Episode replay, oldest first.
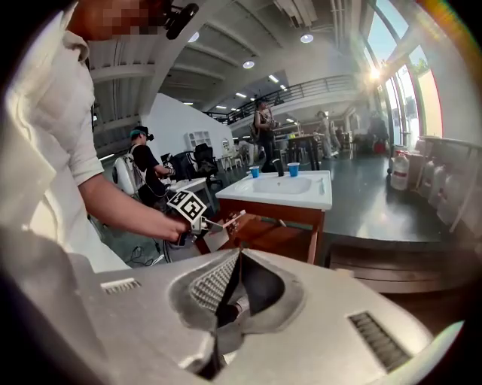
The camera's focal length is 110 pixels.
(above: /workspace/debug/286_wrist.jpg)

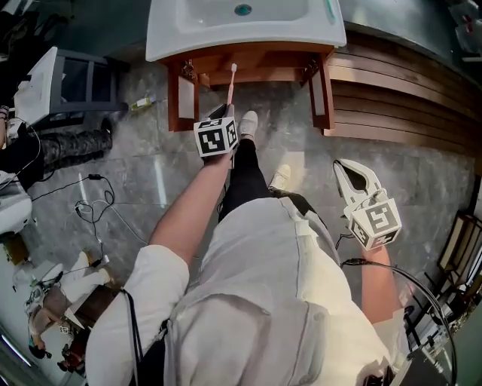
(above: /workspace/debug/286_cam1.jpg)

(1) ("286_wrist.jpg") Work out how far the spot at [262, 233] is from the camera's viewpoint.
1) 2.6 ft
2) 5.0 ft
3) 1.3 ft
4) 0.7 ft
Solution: 1
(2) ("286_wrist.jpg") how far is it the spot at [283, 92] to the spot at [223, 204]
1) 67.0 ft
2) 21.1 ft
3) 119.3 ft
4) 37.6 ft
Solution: 2
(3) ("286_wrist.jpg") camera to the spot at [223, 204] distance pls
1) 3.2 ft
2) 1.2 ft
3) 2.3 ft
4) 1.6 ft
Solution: 3
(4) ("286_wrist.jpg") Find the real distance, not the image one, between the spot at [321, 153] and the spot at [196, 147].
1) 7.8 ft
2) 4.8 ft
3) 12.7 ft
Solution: 3
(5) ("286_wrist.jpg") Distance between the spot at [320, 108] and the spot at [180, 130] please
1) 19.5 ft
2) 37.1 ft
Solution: 1
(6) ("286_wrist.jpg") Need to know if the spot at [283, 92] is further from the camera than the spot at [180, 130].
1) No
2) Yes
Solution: 2
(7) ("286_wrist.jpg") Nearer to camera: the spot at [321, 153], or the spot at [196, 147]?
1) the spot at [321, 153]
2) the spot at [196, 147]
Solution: 2
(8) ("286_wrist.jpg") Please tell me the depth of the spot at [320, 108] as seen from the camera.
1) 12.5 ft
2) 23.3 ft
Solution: 1
